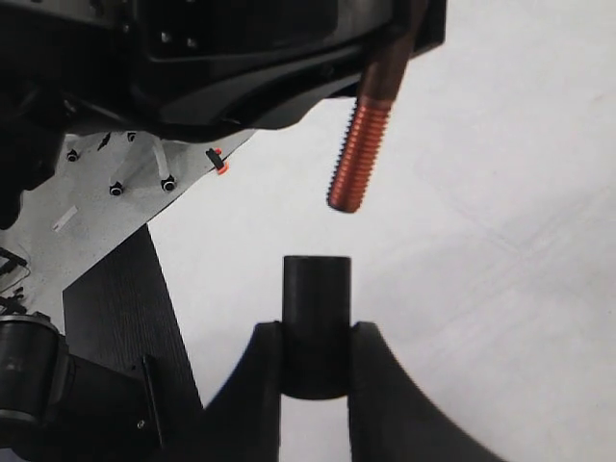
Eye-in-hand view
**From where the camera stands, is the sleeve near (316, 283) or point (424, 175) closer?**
The sleeve near (316, 283).

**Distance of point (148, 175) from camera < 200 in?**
Yep.

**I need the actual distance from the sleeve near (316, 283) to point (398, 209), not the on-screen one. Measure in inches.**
15 in.

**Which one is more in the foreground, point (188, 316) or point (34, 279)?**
Point (188, 316).

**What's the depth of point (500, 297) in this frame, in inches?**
15 in.

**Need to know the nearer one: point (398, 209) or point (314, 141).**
Point (398, 209).

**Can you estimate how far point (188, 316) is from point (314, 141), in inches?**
10 in.

